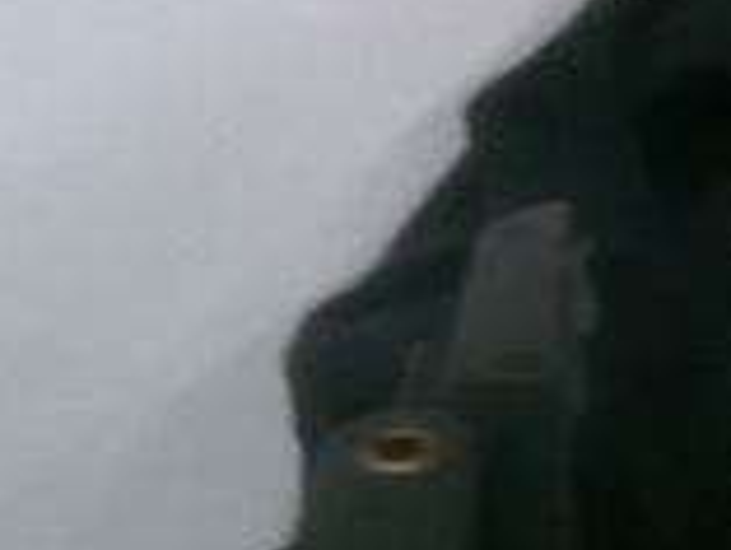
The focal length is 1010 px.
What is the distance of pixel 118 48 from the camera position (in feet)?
0.82

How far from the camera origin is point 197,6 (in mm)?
260

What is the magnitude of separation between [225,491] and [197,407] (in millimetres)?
18

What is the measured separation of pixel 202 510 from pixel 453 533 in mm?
130

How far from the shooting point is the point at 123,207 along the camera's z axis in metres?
0.22

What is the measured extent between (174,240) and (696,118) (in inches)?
4.29

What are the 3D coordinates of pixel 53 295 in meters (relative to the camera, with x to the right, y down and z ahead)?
(-0.059, 0.004, 0.212)

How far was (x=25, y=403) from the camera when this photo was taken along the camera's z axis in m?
0.20

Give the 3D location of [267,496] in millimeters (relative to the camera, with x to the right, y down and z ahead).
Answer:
(-16, 39, 186)

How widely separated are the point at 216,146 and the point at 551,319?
161 mm

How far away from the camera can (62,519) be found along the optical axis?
0.609 ft

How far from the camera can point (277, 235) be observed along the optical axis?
0.22 m

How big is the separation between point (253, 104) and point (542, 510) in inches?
7.05

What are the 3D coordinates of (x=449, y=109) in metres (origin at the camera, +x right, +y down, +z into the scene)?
(0.021, -0.040, 0.240)

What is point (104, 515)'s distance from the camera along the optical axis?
18.6cm

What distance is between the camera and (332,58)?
24.9cm

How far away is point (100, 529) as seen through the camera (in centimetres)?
18.5
